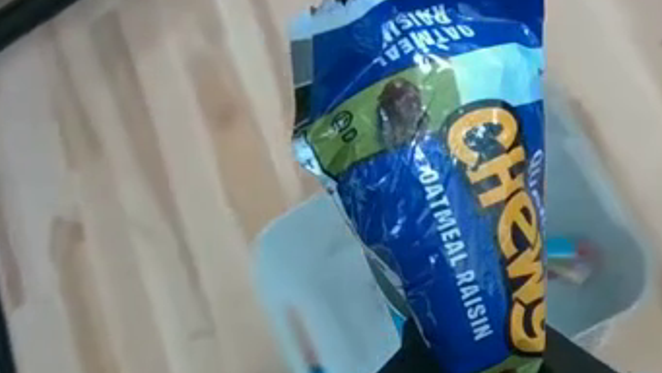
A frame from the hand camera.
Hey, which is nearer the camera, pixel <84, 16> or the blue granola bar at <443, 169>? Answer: It looks like the blue granola bar at <443, 169> is nearer.
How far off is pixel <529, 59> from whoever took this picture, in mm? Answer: Around 82 millimetres.
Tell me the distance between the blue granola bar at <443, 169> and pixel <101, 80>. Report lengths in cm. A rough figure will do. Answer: Straight line: 55 centimetres.
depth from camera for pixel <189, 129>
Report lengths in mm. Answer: Close to 533 millimetres.
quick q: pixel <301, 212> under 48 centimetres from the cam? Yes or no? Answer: yes
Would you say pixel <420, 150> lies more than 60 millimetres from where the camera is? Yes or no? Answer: yes
